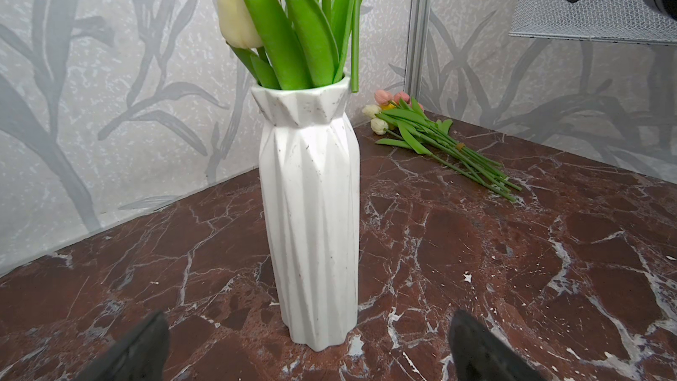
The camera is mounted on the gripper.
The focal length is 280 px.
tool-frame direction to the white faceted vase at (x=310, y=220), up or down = down
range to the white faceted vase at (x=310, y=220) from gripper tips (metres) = 0.103
